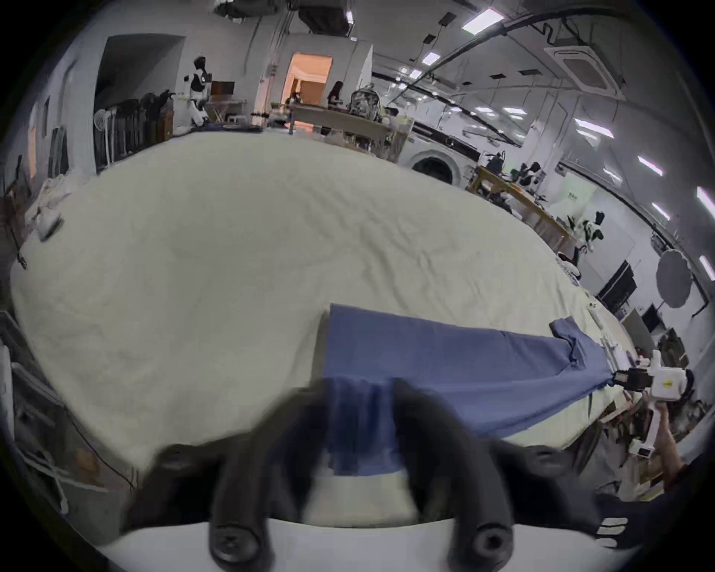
Question: Need depth of the spot at [238, 115] from the camera. (Unit: inches)
Answer: 100.1 inches

Question: Say which is more distant from the camera: the spot at [394, 215] or the spot at [279, 288].
Answer: the spot at [394, 215]

Question: What's the distance from my viewpoint to the spot at [433, 216] (inches)?
Answer: 18.9 inches

Question: Report the depth value at the spot at [517, 287]. (Unit: inches)
Answer: 14.8 inches

Question: Estimate the camera's range to the spot at [205, 266]. (Unit: inches)
Answer: 7.5 inches

Question: How far is the spot at [302, 281] from me, looking through this camera (inches)?
Answer: 8.7 inches

Question: Now find how far the spot at [279, 288] is from the spot at [394, 215]. (Unit: inches)
Answer: 11.3 inches

Question: Give the 3D distance separating the spot at [302, 281] and the spot at [517, 287]. (Unit: inches)
Answer: 17.0 inches

